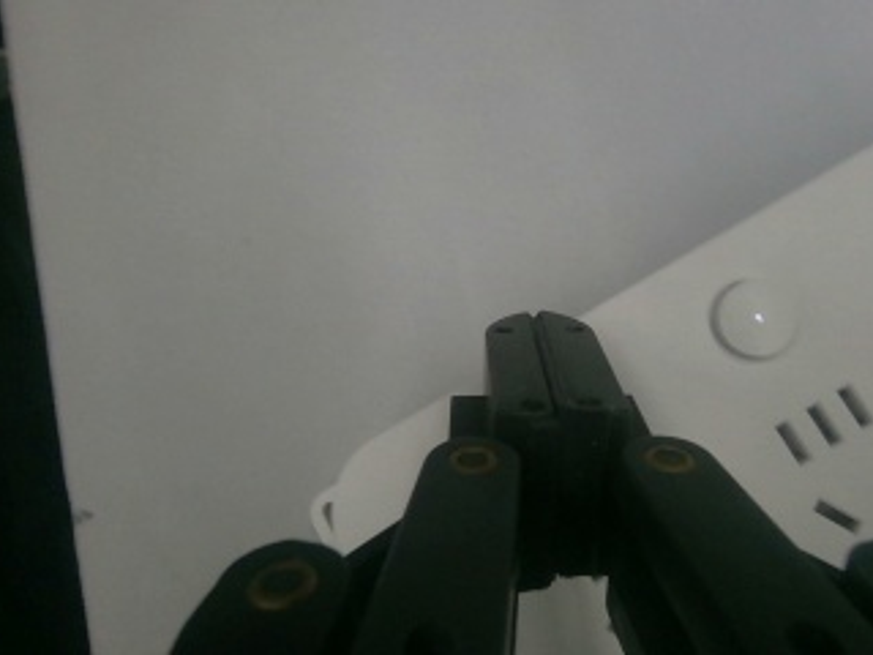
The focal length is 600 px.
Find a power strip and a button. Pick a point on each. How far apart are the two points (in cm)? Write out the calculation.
Power strip: at (830, 347), depth: about 10.8 cm
Button: at (754, 307), depth: about 10.9 cm
Gap across the image: about 1.6 cm
Depth gap = 10.9 - 10.8 = 0.1 cm
Straight-line distance = sqrt(gap across the image^2 + depth gap^2) = sqrt(1.6^2 + 0.1^2) = 1.6 cm
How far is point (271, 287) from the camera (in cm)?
15.2
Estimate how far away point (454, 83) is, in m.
0.154
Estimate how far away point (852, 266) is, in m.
0.110
